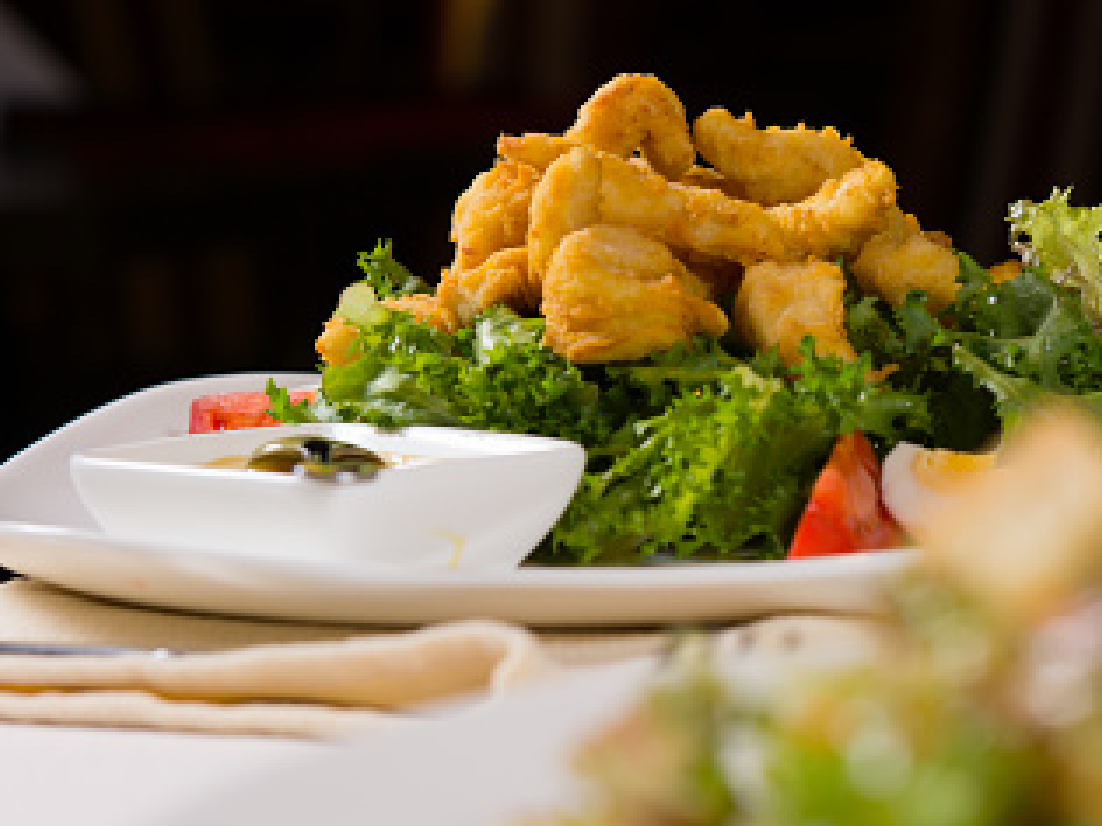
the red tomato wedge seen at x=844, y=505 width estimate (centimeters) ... 2.1
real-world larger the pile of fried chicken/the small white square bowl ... pile of fried chicken
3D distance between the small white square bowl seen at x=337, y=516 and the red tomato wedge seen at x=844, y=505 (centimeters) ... 9.1
